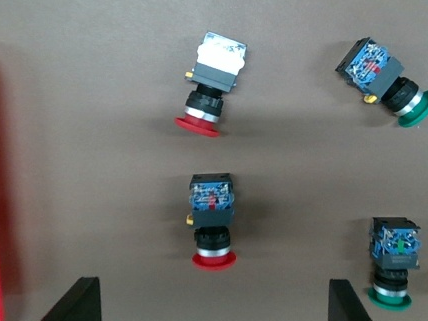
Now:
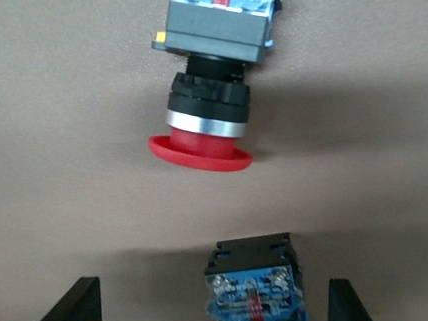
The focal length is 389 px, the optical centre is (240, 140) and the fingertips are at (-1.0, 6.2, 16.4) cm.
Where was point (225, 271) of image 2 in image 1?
[200, 182]
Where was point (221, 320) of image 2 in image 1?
[195, 205]
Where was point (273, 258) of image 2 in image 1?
[222, 179]
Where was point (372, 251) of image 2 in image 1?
[266, 186]
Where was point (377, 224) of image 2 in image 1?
[269, 173]
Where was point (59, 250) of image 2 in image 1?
[109, 173]
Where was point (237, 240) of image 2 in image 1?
[204, 174]
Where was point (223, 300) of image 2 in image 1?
[197, 196]
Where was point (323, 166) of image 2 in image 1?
[248, 142]
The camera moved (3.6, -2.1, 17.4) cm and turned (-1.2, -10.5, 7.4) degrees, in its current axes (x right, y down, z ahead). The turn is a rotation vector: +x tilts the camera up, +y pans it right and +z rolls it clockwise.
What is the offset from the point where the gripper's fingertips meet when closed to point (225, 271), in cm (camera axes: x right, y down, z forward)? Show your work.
In image 1: (200, 182)
Lens distortion: small
With the camera's turn undone = (200, 182) rotated by (1.2, 10.5, -7.4) degrees = (277, 174)
Shift in y = 174 - 271 = -97 px
Pixels from centre = 174 - 140 = 34 px
Depth = (focal length * move down - pixels from centre * move ahead) / shift = (389 * (-2.1) - 34 * 17.4) / (-97) = (-816.9 - 591.6) / (-97) = -1408.5 / (-97) = 14.5 cm
Right of the camera = (x - centre x) * depth / focal length = (225 - 240) * 14.5 / 389 = -0.6 cm
Down from the camera = (y - centre y) * depth / focal length = (271 - 140) * 14.5 / 389 = 4.9 cm
Offset = (right, down, depth) - fingertips = (-0.6, 4.9, 14.5) - (-1.0, 6.2, 16.4) = (0.4, -1.3, -1.9) cm
Is that point where the fingertips would close? maybe
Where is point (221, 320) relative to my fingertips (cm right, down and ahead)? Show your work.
In image 1: (195, 205)
Lens distortion: small
With the camera's turn undone = (195, 205) rotated by (1.2, 10.5, -7.4) degrees = (275, 197)
Shift in y = 197 - 320 = -123 px
Pixels from centre = 197 - 140 = 57 px
Depth = (focal length * move down - pixels from centre * move ahead) / shift = (389 * (-2.1) - 57 * 17.4) / (-123) = (-816.9 - 991.8) / (-123) = -1808.7 / (-123) = 14.7 cm
Right of the camera = (x - centre x) * depth / focal length = (221 - 240) * 14.7 / 389 = -0.7 cm
Down from the camera = (y - centre y) * depth / focal length = (320 - 140) * 14.7 / 389 = 6.8 cm
Offset = (right, down, depth) - fingertips = (-0.7, 6.8, 14.7) - (-1.0, 6.2, 16.4) = (0.3, 0.6, -1.7) cm
Is that point where the fingertips would close? yes
